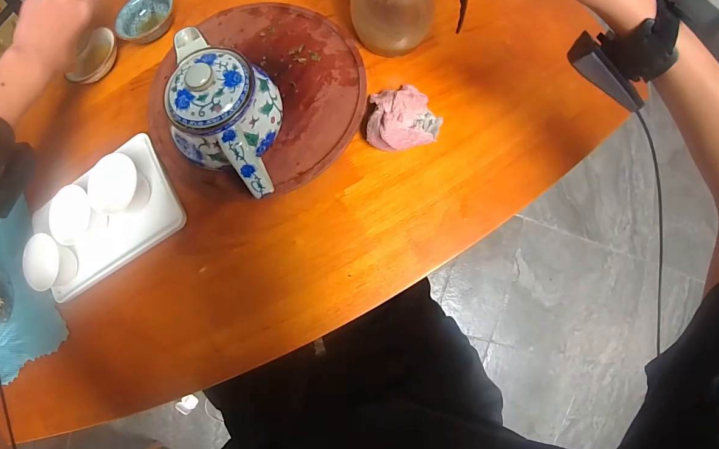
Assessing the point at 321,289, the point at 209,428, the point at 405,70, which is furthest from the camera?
the point at 209,428

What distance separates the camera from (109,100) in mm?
383

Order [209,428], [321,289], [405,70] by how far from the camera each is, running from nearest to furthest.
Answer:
[321,289]
[405,70]
[209,428]

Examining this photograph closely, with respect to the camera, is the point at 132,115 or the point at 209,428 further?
the point at 209,428

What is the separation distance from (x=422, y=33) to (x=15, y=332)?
63.8 cm

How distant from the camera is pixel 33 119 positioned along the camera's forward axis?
0.372 m

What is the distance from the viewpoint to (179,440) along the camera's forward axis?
36.75 inches

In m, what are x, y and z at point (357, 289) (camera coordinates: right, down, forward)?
(-0.001, 0.063, 0.356)

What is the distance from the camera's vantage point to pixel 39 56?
0.680 ft

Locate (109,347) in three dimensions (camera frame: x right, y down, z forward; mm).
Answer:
(-269, 150, 333)

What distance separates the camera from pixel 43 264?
282mm

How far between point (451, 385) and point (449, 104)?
0.337 m

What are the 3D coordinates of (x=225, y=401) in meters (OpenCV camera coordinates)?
(-0.199, 0.289, 0.519)

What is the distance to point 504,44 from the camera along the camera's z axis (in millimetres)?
405

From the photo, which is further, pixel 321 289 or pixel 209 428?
pixel 209 428

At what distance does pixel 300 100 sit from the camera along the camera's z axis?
0.370m

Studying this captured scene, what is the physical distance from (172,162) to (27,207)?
0.254 meters

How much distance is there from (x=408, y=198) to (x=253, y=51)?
0.240 metres

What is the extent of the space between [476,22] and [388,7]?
0.161 m

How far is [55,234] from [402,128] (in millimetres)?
375

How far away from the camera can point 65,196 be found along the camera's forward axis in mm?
295

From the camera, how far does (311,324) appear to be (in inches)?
13.73
